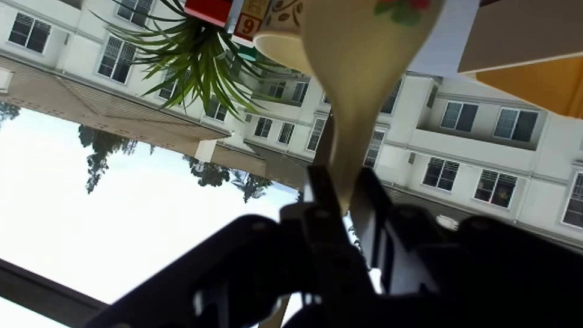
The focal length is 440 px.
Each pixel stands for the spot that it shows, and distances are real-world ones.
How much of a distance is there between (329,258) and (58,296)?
76.95 inches

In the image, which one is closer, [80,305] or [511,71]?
[511,71]

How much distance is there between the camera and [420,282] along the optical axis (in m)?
0.104

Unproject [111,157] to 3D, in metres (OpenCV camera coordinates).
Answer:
(-0.771, -0.029, 1.834)

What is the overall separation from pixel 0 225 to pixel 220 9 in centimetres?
164.1

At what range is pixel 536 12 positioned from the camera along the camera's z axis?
0.353 meters

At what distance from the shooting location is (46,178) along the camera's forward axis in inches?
69.76

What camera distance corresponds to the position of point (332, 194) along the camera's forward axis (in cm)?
14.3

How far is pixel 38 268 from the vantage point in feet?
5.718

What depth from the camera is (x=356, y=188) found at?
0.159 metres

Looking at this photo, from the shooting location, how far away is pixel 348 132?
0.154m

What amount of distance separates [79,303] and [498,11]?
1828mm

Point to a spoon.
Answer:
[350,42]

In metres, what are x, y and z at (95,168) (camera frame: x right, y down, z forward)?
(-0.832, 0.020, 1.812)

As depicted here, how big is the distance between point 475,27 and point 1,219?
1922mm

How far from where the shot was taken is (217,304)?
101 millimetres

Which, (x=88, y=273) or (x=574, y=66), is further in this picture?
(x=88, y=273)

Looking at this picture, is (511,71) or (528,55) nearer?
(528,55)
